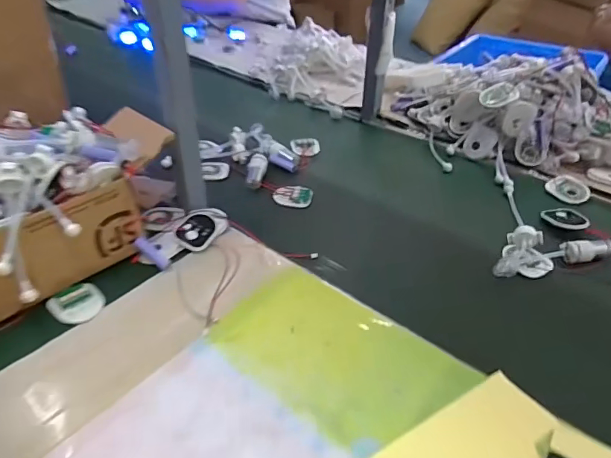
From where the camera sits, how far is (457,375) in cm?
44.0

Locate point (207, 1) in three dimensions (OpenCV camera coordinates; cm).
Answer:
(-30.8, -71.1, 142.8)

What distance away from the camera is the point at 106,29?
134.4 centimetres

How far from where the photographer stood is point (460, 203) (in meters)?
0.755

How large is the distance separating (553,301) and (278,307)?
387 mm

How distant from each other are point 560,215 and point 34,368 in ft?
2.232

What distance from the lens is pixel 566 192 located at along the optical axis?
2.372ft

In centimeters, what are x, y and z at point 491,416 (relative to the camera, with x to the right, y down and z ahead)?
(16.4, 16.5, 40.9)

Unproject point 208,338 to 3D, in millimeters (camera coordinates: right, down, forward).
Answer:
(-100, 113, 472)

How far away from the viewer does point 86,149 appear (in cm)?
51.8

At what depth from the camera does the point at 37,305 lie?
0.502 metres

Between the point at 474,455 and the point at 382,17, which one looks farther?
the point at 382,17

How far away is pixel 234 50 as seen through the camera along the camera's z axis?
1.270 metres

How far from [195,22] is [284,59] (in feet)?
1.564

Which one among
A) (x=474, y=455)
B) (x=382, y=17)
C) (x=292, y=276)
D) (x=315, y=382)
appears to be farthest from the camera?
(x=382, y=17)

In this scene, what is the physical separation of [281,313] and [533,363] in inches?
15.23

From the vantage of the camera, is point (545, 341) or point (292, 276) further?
point (545, 341)

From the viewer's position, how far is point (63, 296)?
0.509 m

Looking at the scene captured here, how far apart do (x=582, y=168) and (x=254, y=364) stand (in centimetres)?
65.6

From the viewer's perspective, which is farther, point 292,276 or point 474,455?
point 292,276

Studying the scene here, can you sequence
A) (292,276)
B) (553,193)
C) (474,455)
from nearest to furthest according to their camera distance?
(474,455) → (292,276) → (553,193)

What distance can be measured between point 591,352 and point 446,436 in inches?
13.04

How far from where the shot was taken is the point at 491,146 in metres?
0.801
